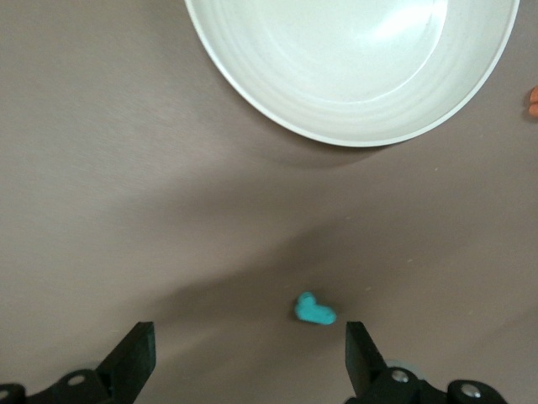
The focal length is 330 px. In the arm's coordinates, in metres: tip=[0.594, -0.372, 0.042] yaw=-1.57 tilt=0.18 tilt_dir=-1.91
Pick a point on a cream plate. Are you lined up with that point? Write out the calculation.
Cream plate: pixel (353, 68)
Going straight down, the gripper lands at: (243, 289)
Offset right in the image ≈ 0.073 m
Offset up in the image ≈ 0.140 m
Image right, in the arm's axes = (cos(yaw), sin(yaw)) = (cos(-1.57), sin(-1.57)) = (0.001, -1.000)
Image up, in the arm's axes = (-sin(yaw), cos(yaw)) = (1.000, 0.001)
Move = offset right × image right + offset up × image up = 0.073 × (0.001, -1.000) + 0.140 × (1.000, 0.001) = (0.140, -0.073) m
Target = tip + move = (0.594, -0.372) + (0.140, -0.073) = (0.734, -0.445) m
Length of the move = √(0.140² + (-0.073)²) = 0.158 m
Lined up (within 0.02 m)? 0.158 ≥ 0.02, so no
